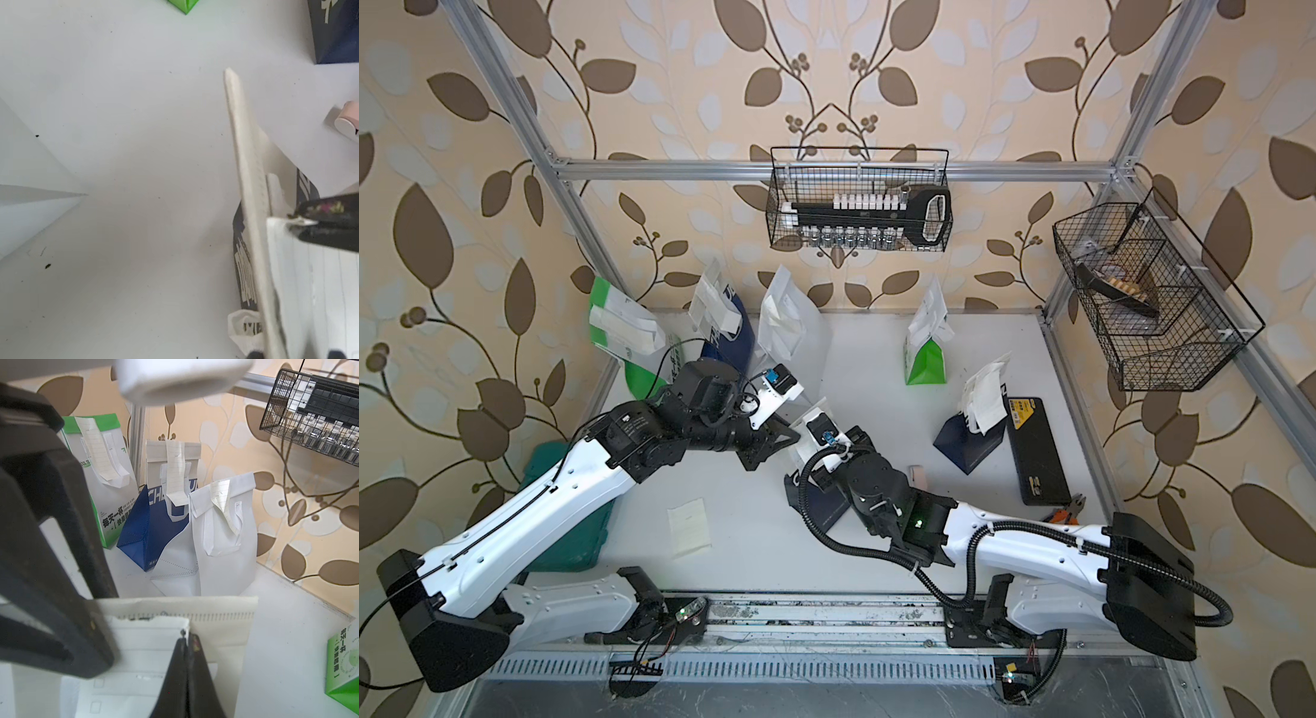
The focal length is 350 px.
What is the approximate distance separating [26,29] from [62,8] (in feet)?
0.147

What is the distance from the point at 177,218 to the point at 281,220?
10.20 inches

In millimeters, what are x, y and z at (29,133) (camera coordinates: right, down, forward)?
(-139, -44, 418)

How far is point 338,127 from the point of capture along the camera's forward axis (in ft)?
1.171

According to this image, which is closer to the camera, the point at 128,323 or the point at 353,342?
the point at 353,342

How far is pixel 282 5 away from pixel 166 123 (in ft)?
0.680

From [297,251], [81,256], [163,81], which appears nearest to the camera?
[297,251]

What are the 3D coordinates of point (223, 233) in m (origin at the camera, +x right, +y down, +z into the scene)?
(0.044, 0.050, 0.352)

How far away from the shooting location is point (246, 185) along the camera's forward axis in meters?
0.105

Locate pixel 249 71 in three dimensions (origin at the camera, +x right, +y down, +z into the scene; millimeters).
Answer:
(81, -118, 406)

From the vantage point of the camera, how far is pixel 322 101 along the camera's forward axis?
37.9 centimetres

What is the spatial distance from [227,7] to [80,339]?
368mm

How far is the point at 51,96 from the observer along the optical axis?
1.418 ft

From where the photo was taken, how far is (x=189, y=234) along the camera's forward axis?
358 millimetres

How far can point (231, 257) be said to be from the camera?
1.127 feet

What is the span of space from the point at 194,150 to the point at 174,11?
175 millimetres

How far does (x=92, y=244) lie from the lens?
0.373 meters

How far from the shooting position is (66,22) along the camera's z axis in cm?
46.2

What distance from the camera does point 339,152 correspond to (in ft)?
1.169

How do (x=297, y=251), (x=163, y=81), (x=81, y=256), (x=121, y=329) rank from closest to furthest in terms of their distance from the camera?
(x=297, y=251)
(x=121, y=329)
(x=81, y=256)
(x=163, y=81)

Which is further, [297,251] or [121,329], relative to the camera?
[121,329]

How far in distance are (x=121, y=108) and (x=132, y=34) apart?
9.2 centimetres
